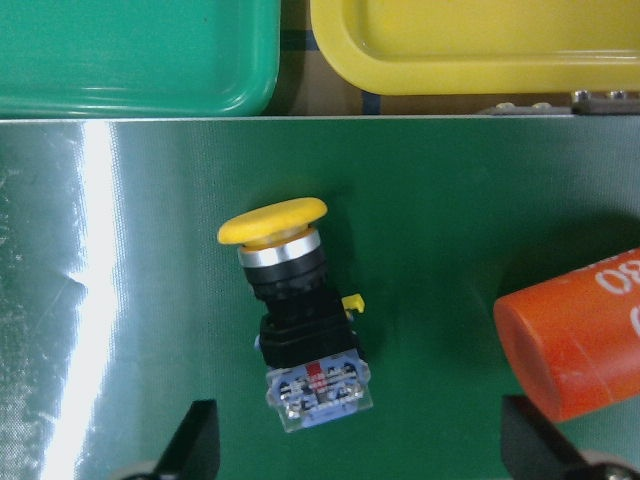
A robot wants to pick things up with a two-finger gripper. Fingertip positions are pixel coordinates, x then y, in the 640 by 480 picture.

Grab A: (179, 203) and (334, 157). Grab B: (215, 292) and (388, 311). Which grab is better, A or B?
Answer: B

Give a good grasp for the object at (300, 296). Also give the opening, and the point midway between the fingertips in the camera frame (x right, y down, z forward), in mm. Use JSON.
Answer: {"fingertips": [[232, 330], [377, 292]], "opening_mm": 57, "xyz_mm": [-6, 27, 176]}

